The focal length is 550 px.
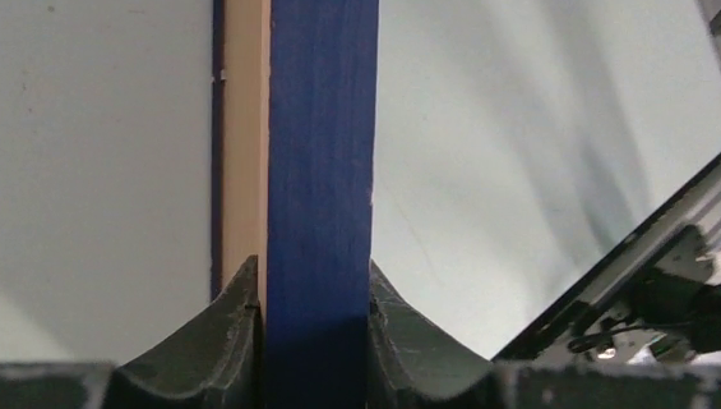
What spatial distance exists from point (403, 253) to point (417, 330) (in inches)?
15.90

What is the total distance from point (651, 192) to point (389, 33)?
35.5 centimetres

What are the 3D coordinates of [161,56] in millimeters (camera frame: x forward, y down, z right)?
(394, -109, -147)

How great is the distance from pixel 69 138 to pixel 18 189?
49 mm

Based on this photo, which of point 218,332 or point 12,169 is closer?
point 218,332

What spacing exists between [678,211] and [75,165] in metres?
0.617

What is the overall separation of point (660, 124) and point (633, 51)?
87mm

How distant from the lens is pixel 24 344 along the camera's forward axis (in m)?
0.373

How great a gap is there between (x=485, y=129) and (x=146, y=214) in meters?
0.312

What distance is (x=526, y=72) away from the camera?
53.7 cm

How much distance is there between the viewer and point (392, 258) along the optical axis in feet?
1.611

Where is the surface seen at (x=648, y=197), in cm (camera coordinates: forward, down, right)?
(62.0, -0.8, 31.3)

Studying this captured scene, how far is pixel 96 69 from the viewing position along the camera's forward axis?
376mm

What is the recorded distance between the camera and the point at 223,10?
40.9 centimetres

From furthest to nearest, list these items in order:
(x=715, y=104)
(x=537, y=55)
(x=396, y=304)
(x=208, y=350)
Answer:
(x=715, y=104)
(x=537, y=55)
(x=396, y=304)
(x=208, y=350)

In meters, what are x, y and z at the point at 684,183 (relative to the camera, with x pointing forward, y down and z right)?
(0.643, -0.024, 0.364)

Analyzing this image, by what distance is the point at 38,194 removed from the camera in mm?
369

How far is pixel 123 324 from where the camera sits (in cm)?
40.0

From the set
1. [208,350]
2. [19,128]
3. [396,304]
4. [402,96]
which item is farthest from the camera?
[402,96]

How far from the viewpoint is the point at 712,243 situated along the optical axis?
66.1 centimetres

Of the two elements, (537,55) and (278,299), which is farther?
(537,55)

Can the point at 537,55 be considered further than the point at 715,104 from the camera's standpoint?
No

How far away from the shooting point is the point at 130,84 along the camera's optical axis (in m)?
0.387
